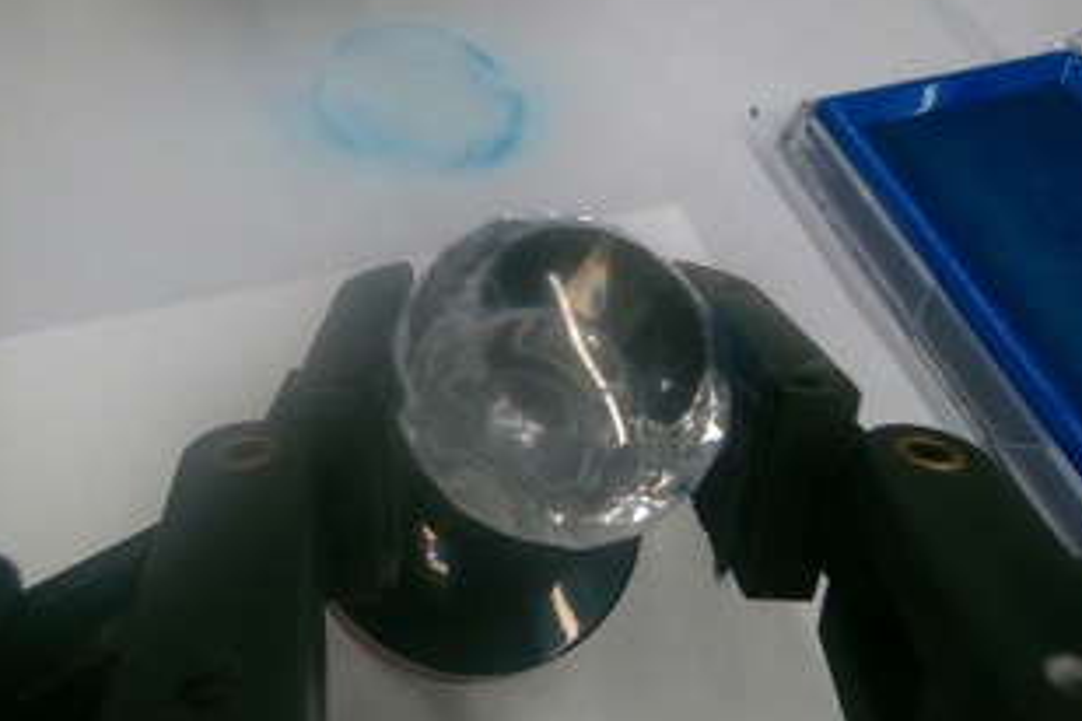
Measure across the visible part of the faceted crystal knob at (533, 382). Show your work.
True span ≈ 3.4 cm
Opposite edges: (405, 390), (717, 372)
Apparent span = √((717 - 405)² + (390 - 372)²) = 313 px
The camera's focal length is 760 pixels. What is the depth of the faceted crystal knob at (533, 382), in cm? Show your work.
Depth = focal length × true span / apparent span = 760 × 3.4 / 313 = 8.3 cm
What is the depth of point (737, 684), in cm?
12.2
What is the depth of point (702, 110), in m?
0.186
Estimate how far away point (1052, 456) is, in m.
0.138
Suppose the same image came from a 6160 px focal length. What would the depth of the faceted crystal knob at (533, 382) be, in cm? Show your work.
Depth = focal length × true span / apparent span = 6160 × 3.4 / 313 = 66.9 cm
